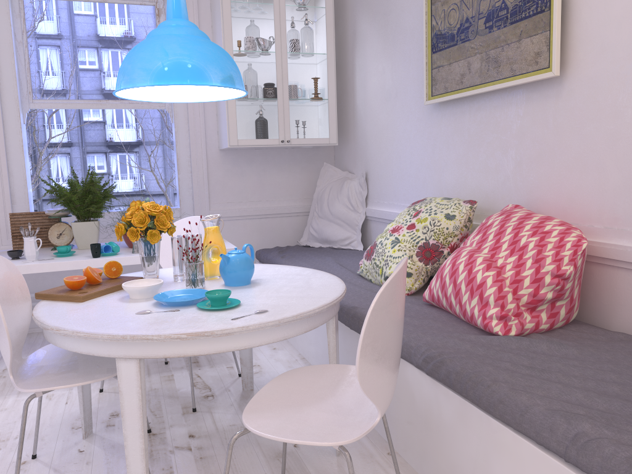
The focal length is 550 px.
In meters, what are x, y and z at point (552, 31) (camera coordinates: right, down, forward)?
(0.90, -0.78, 2.08)

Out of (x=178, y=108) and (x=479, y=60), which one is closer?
(x=479, y=60)

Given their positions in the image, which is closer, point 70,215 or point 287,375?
point 287,375

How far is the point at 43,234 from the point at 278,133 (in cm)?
171

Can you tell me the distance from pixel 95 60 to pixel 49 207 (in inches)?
138

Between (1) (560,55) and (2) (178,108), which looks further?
(2) (178,108)

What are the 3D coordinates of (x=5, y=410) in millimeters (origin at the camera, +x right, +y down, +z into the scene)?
(-1454, 813, 2561)

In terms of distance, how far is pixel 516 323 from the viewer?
1843 mm

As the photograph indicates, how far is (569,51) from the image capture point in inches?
82.6

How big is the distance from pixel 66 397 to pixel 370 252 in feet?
5.46

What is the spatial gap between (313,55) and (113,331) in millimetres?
2877

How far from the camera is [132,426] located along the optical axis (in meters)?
1.62

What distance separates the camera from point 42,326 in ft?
5.59

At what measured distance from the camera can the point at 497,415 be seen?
146cm

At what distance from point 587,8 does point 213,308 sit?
172cm

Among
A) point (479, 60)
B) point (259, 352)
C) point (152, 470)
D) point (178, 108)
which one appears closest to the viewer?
point (152, 470)

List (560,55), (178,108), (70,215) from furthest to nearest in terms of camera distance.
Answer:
(178,108), (70,215), (560,55)

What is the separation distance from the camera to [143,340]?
5.07 ft

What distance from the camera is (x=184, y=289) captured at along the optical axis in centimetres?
202

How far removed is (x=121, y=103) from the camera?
4034 mm

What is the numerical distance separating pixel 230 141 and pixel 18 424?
7.09 ft

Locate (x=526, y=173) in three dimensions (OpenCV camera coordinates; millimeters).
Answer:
(910, -277, 2371)

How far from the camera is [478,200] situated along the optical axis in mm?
2708
